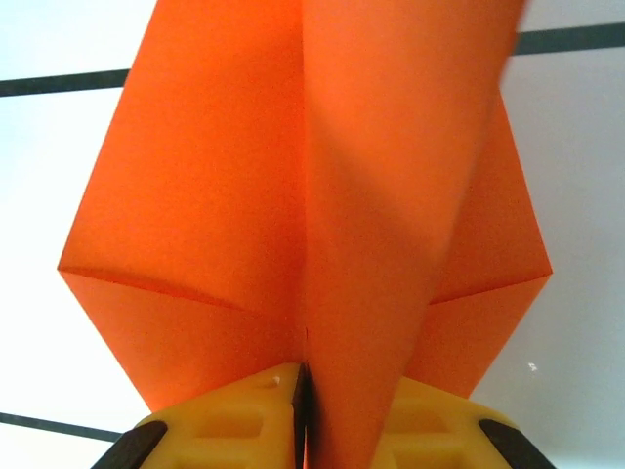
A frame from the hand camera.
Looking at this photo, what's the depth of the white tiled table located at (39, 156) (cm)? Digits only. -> 10.0
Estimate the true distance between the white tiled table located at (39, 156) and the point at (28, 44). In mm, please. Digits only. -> 27
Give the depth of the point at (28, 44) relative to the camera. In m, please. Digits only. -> 0.094
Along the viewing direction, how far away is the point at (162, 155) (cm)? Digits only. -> 7.3
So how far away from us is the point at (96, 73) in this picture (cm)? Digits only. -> 9.2
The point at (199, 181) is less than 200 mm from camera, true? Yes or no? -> Yes
